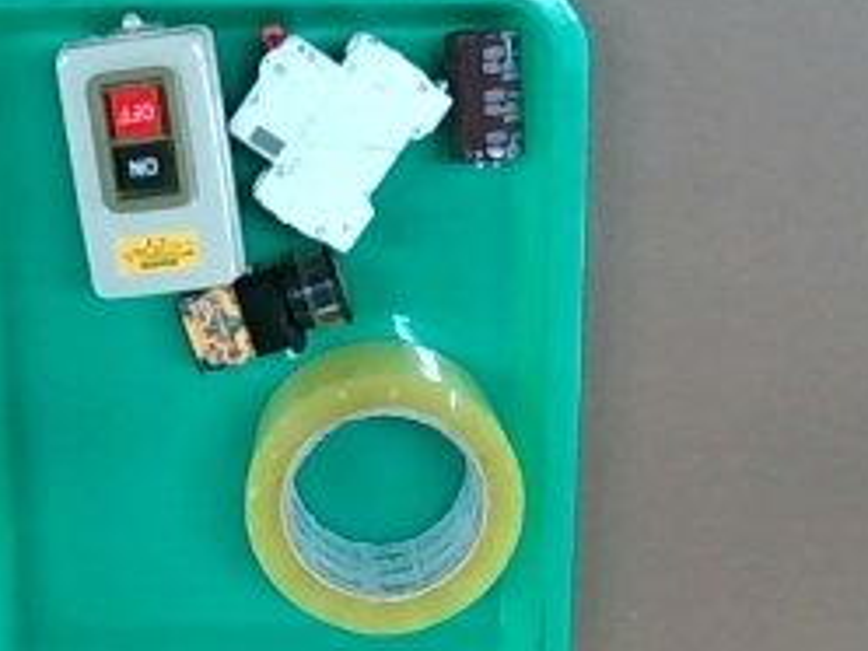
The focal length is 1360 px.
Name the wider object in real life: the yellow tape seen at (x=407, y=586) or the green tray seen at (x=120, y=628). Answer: The green tray
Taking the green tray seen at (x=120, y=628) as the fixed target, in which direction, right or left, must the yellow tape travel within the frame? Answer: Left
